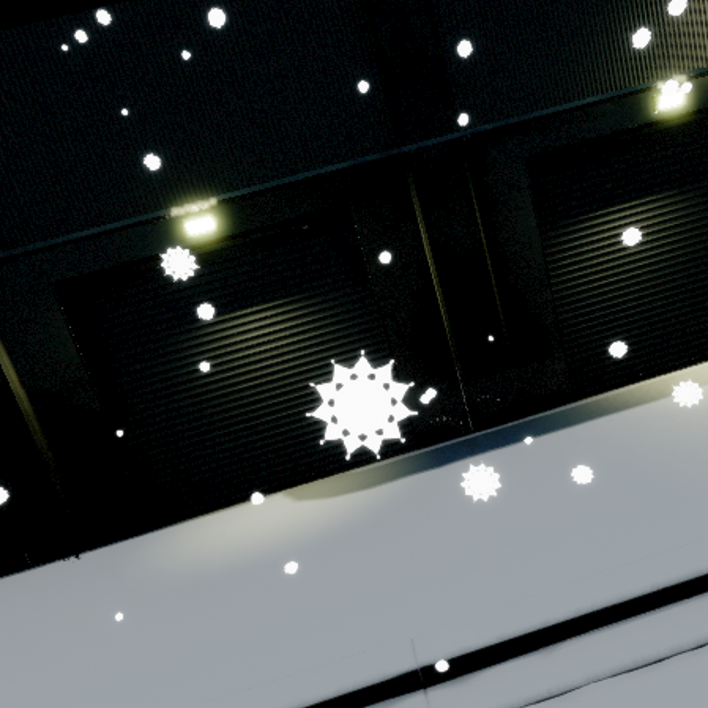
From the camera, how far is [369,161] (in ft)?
27.8

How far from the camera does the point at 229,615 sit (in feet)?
17.1

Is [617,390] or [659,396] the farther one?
[617,390]

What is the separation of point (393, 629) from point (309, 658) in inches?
29.1

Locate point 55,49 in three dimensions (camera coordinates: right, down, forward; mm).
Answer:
(-4327, -4412, 8521)

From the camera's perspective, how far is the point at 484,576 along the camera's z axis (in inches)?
174

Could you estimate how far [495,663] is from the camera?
3.56m

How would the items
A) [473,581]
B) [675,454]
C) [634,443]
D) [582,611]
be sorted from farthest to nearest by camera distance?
1. [634,443]
2. [675,454]
3. [473,581]
4. [582,611]

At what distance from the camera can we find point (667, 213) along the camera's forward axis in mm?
9136

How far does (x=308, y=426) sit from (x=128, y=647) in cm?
471

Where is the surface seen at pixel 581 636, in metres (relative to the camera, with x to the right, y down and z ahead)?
(1.77, 2.20, 3.54)

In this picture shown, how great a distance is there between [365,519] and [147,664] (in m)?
2.88

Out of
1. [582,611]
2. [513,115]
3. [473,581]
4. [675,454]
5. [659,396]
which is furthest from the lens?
[513,115]

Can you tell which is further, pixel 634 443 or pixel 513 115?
pixel 513 115

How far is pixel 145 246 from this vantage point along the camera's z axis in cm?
874

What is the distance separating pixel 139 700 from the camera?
14.0 feet

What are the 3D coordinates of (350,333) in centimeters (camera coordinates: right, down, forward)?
(-1, -31, 922)

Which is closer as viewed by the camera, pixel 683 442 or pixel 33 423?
pixel 683 442

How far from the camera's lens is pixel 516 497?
5.79 meters

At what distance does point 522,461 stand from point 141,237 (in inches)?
272

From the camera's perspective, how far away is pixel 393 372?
928 cm

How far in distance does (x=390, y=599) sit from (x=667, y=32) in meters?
10.00

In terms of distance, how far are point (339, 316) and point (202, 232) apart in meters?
2.55
